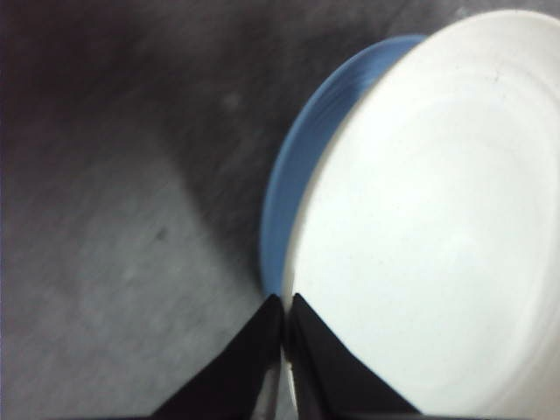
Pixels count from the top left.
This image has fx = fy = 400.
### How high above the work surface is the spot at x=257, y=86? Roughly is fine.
about 0 cm

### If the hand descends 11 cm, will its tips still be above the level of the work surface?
nope

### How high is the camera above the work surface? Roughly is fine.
about 19 cm

